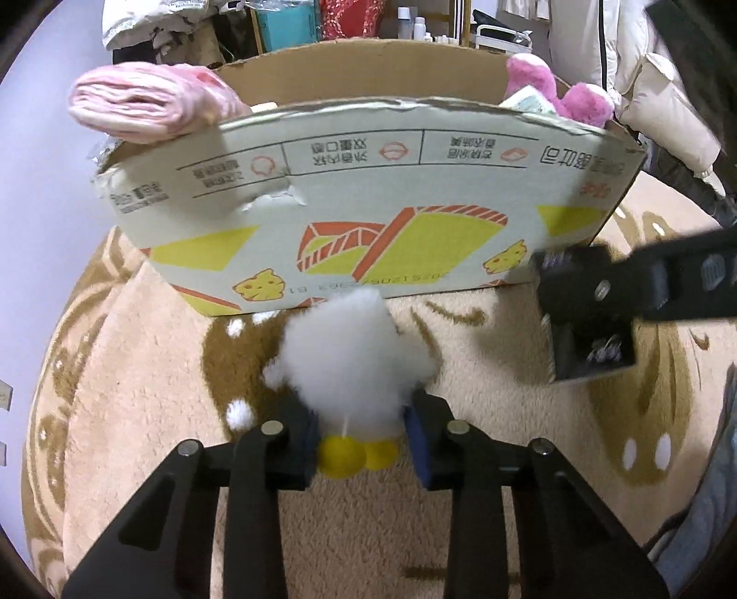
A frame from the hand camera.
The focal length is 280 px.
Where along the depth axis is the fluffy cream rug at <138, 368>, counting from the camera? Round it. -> 14 cm
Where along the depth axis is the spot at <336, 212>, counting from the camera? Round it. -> 10 cm
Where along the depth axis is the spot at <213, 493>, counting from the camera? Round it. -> 6 cm
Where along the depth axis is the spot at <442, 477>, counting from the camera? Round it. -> 6 cm
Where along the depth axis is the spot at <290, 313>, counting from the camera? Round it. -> 16 cm
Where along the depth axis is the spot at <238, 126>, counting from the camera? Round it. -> 6 cm
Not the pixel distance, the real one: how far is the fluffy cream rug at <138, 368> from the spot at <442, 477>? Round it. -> 18 cm
